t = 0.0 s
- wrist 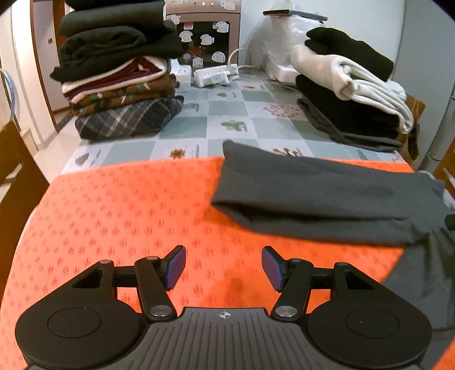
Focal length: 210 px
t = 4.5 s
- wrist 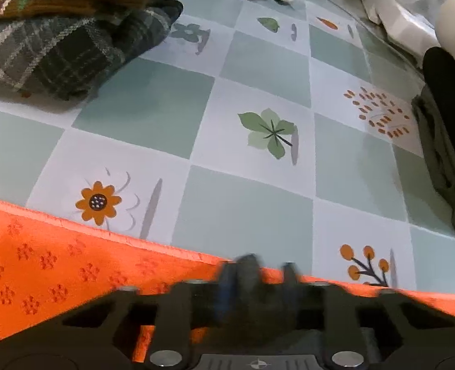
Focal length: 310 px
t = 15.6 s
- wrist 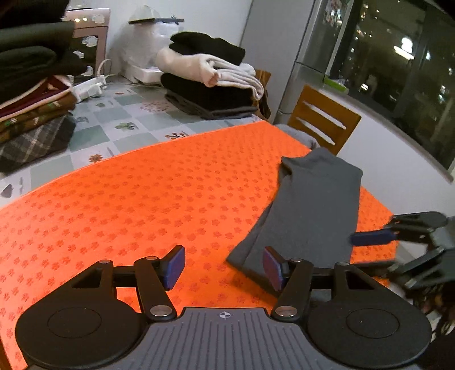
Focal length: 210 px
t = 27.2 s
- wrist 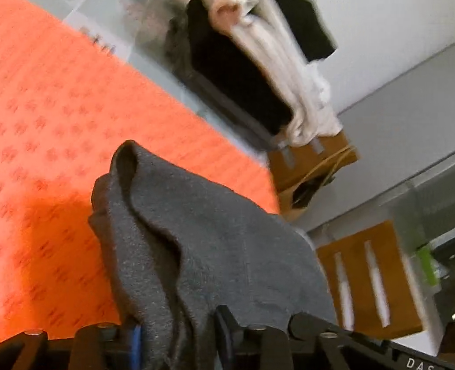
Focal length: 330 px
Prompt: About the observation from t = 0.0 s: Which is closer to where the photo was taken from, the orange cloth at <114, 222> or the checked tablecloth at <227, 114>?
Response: The orange cloth, by the look of it.

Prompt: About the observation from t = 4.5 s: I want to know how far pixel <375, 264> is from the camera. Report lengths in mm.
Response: The depth is 216 millimeters.

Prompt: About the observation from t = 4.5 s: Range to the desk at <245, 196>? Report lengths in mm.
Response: Maybe 219 millimeters.

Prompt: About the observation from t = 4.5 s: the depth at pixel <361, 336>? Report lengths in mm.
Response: Looks like 65 millimeters.

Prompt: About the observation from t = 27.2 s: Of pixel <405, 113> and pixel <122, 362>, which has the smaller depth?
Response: Should be pixel <122, 362>.

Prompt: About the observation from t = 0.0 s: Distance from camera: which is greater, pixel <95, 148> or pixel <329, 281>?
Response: Looks like pixel <95, 148>.

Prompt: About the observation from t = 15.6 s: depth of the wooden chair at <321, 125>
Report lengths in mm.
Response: 1102 millimeters from the camera.

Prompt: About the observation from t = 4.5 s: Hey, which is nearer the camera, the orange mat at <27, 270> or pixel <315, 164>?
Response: The orange mat at <27, 270> is closer.

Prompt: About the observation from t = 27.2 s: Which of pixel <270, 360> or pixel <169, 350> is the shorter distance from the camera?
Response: Pixel <270, 360> is closer.

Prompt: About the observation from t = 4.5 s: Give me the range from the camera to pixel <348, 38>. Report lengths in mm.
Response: 425 millimeters, roughly.

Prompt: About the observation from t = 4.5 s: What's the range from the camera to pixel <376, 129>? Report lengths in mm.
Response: Estimated at 308 millimeters.

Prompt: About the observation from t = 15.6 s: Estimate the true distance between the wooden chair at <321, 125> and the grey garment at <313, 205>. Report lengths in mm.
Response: Somewhere around 938 millimeters.

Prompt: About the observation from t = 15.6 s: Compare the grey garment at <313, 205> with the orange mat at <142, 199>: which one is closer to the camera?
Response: Pretty sure it's the orange mat.

